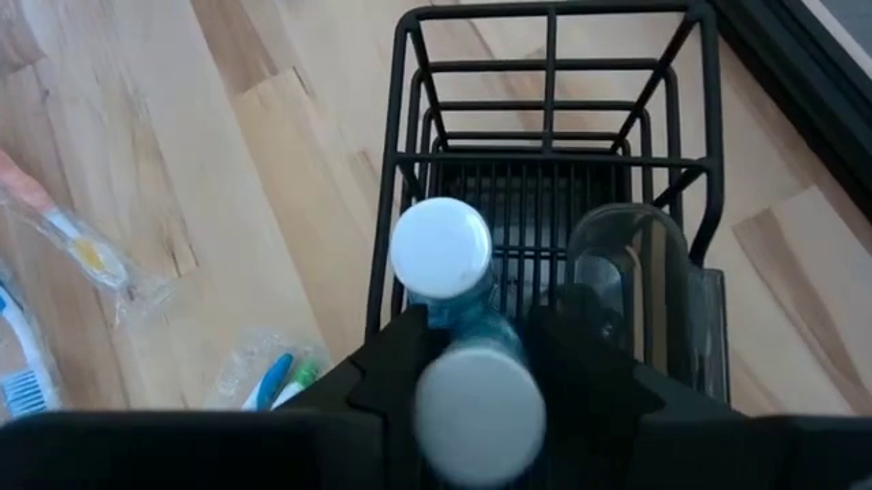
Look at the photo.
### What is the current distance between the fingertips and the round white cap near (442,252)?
approximately 0.025 m

